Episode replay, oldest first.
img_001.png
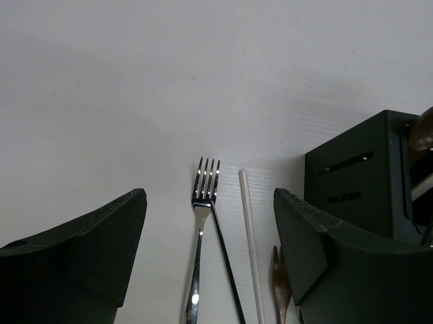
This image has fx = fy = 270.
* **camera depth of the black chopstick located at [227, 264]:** 0.275 m
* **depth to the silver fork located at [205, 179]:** 0.293 m
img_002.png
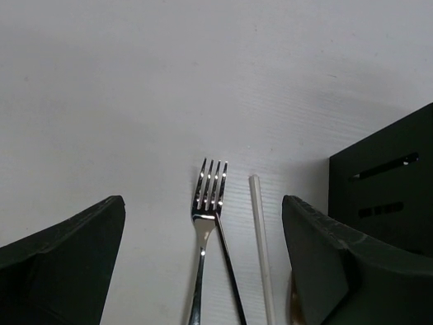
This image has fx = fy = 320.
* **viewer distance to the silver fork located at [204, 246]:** 0.276 m
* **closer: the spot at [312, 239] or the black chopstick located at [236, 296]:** the spot at [312, 239]
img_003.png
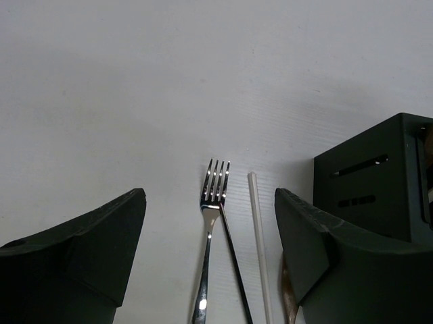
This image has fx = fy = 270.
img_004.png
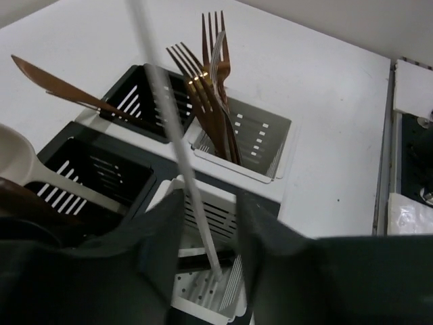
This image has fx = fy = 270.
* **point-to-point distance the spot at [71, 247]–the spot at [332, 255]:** 0.178 m
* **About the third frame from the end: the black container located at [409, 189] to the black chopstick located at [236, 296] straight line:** 0.157 m
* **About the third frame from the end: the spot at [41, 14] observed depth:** 0.307 m
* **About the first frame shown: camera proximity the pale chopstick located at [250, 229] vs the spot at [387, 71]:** the pale chopstick located at [250, 229]
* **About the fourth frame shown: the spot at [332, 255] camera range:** 0.033 m
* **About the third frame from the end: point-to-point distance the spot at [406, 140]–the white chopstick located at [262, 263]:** 0.150 m
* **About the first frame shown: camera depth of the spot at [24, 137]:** 0.272 m
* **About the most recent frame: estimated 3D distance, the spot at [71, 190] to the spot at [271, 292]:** 0.190 m
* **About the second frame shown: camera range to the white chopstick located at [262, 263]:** 0.281 m
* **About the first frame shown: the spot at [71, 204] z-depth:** 0.265 m
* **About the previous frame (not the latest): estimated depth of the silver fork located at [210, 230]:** 0.276 m
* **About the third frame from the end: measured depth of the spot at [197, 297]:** 0.264 m
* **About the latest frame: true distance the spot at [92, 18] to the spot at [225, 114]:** 0.466 m
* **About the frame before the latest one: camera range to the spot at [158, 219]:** 0.271 m
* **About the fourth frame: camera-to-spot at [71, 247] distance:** 0.168 m
